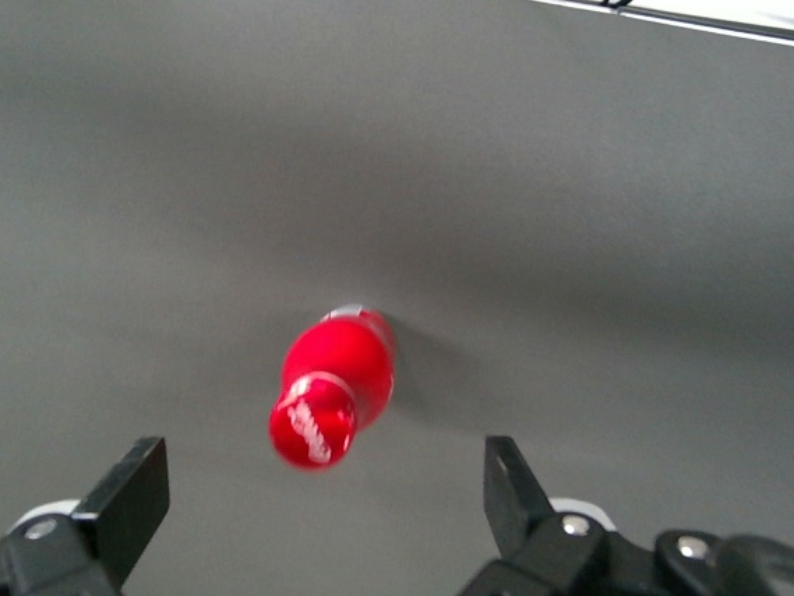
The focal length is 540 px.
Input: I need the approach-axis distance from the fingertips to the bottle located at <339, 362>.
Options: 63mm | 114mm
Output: 63mm
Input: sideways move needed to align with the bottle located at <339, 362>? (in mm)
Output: 4mm to the right.
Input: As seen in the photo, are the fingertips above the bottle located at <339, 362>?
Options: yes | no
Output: no
